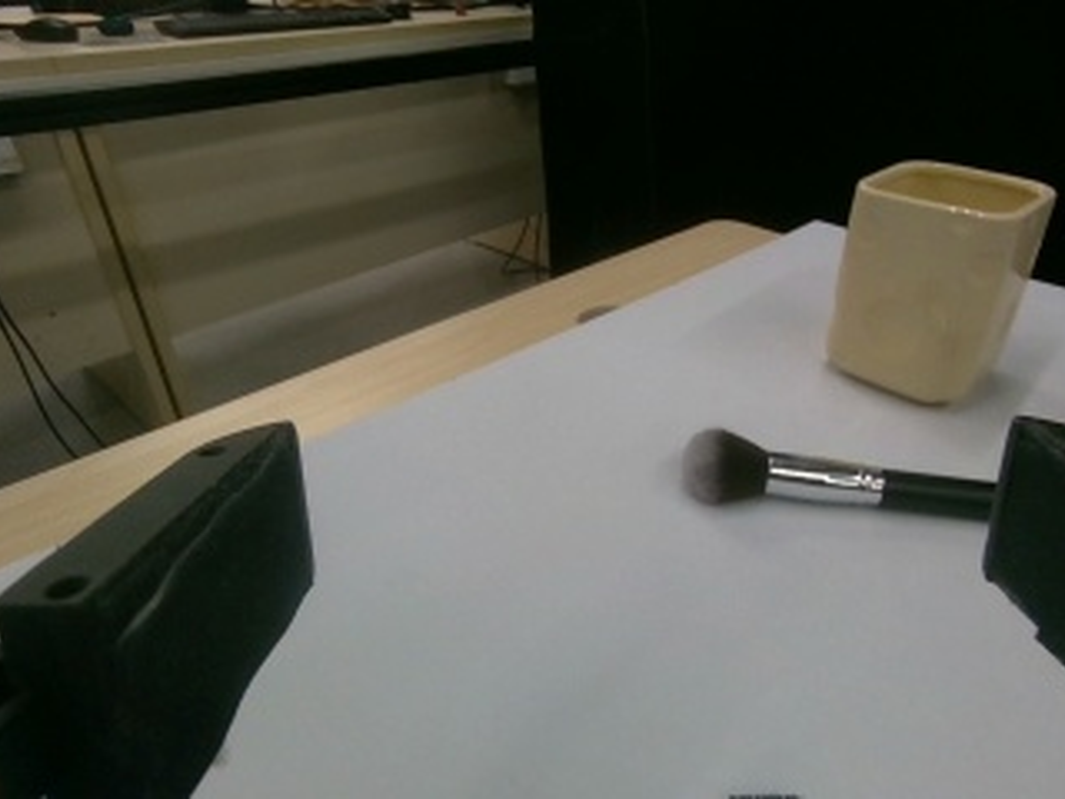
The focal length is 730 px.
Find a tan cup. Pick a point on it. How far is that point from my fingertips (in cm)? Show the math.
Where the fingertips would meet: pixel (638, 448), depth ≈ 11.4 cm
Tan cup: pixel (946, 231), depth ≈ 34.3 cm
Forward = object depth − fingertip depth = 34.3 − 11.4 = 22.9 cm
Right of the fingertips ≈ 16.7 cm
Down from the fingertips ≈ -8.8 cm
Straight-line distance = √(forward² + right² + down²) = √(22.9² + 16.7² + (-8.8)²) = 29.7 cm
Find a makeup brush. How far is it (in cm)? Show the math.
Location: (733, 474)
Opposite edges: (683, 465), (979, 481)
Size in the image = √((979 − 683)² + (481 − 465)²) = 296 px
True size ≈ 12.9 cm
Distance = focal length × true size ÷ size in the image = 730 × 12.9 ÷ 296 = 31.8 cm
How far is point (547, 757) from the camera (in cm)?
22.6
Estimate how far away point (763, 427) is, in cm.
37.9
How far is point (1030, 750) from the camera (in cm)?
22.7
